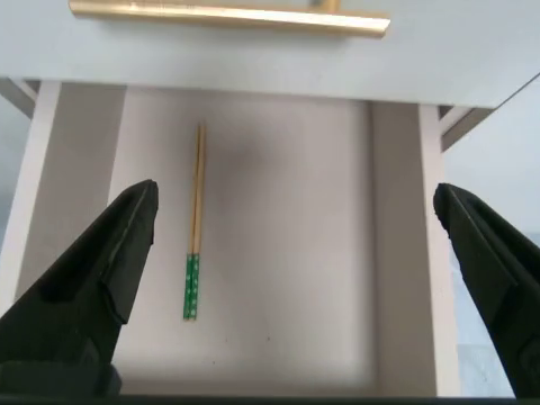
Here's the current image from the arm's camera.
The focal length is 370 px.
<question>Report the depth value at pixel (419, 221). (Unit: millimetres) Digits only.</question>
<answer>307</answer>
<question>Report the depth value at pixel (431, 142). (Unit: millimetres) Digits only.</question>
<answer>311</answer>
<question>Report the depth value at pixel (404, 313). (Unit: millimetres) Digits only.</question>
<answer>333</answer>
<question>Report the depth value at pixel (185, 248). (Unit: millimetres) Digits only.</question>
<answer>410</answer>
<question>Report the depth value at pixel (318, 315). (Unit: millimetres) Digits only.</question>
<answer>401</answer>
